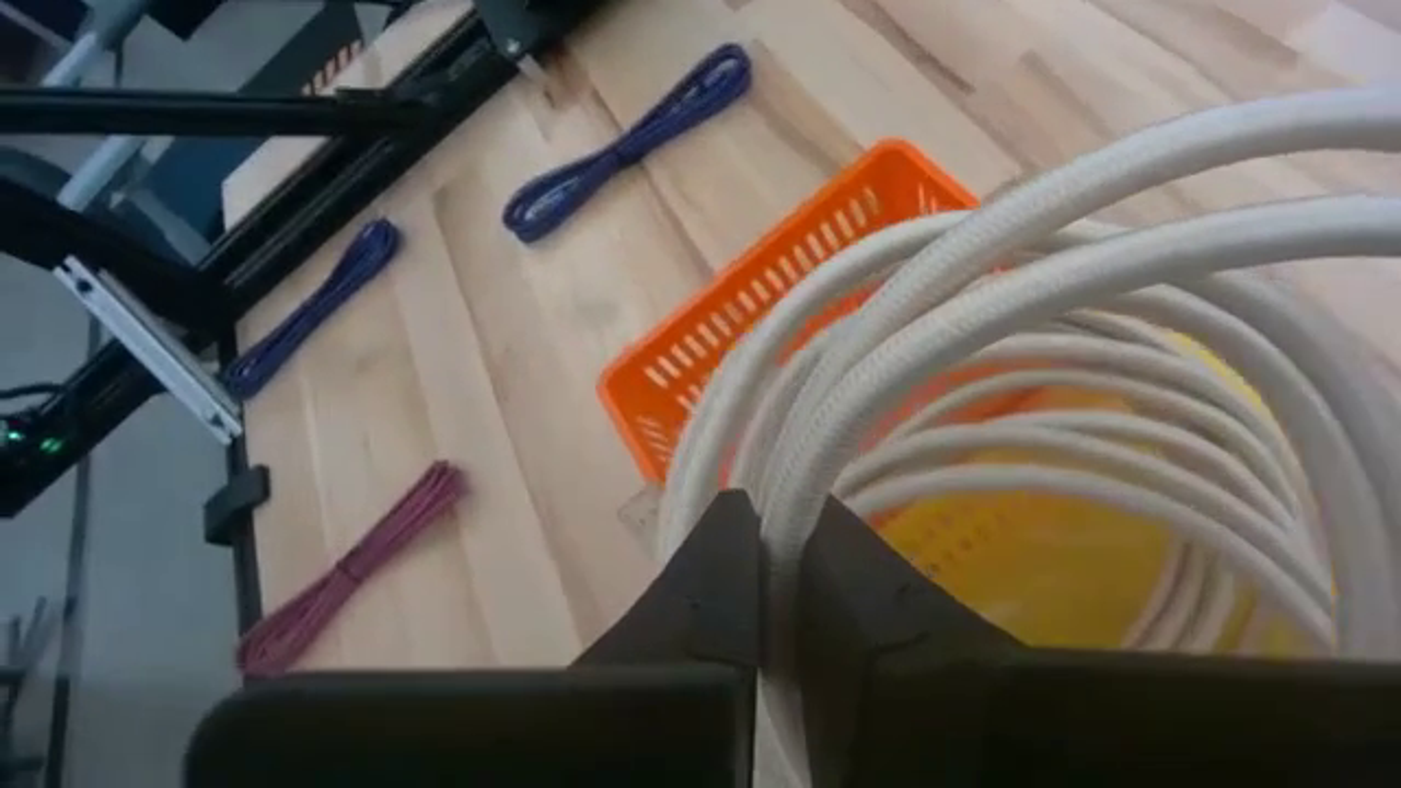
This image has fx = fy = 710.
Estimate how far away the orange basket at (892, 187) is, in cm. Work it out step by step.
Actual span ~ 15.1 cm
Edge pixels: (622, 434), (930, 165)
Span in pixels = sqrt((930 - 622)**2 + (434 - 165)**2) = 409 px
Distance = focal length * actual span / span in pixels = 710 * 15.1 / 409 = 26.2 cm
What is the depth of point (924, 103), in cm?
33.6
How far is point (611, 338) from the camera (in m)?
0.37
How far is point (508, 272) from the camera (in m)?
0.42
